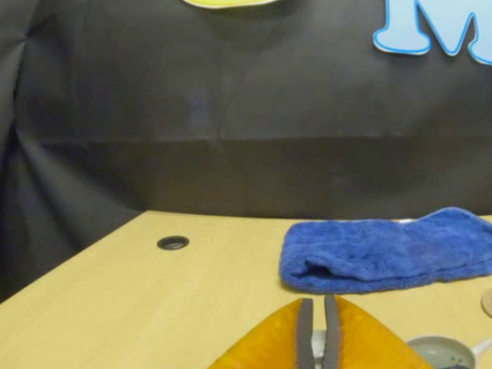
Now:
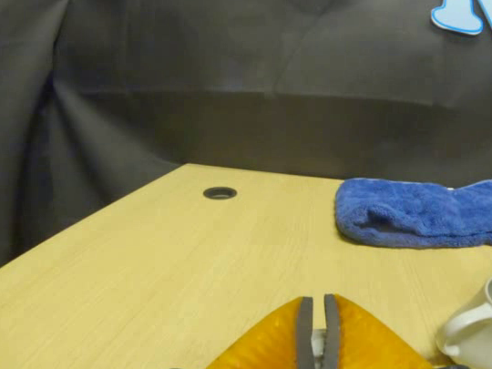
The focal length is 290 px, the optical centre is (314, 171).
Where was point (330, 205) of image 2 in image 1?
[277, 251]
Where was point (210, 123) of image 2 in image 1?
[161, 170]
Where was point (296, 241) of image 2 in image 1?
[239, 293]
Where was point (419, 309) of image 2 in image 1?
hidden
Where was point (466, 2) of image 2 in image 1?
[411, 19]
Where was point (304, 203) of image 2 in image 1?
[251, 251]
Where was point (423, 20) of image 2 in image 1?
[366, 45]
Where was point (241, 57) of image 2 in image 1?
[183, 103]
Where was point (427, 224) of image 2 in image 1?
[371, 268]
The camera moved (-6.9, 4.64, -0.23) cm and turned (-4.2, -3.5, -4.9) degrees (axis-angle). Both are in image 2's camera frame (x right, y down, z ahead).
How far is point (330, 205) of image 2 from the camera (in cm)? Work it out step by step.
Same point in image 1: (277, 251)
Lens distortion: too large to triangulate
Depth: about 49.5 cm
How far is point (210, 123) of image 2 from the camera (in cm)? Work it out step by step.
Same point in image 1: (161, 170)
Lens distortion: too large to triangulate
Depth: about 59.3 cm
